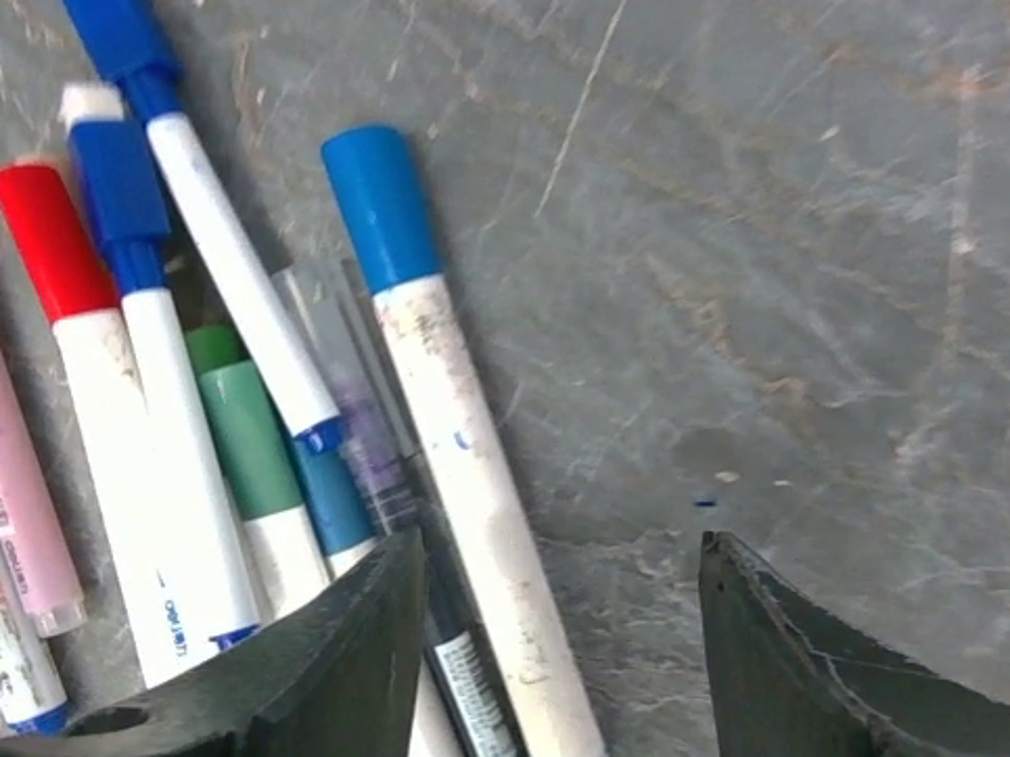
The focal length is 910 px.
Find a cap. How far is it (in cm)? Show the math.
Position in the image: (51, 241)
Opposite edges: (15, 163), (86, 315)
Size in pixels = sqrt((86 - 15)^2 + (315 - 163)^2) = 168 px
Real size: about 3.1 cm
Distance from the camera = focal length * real size / size in pixels = 910 * 3.1 / 168 = 16.8 cm
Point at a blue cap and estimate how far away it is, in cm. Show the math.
Position in the image: (377, 205)
Opposite edges: (358, 126), (406, 282)
Size in pixels = sqrt((406 - 358)^2 + (282 - 126)^2) = 163 px
Real size: about 3.1 cm
Distance from the camera = focal length * real size / size in pixels = 910 * 3.1 / 163 = 17.3 cm
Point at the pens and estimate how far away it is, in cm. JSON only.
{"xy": [214, 425], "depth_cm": 17.5}
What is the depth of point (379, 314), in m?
0.180
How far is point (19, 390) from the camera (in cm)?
19.2
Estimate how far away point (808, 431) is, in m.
0.192
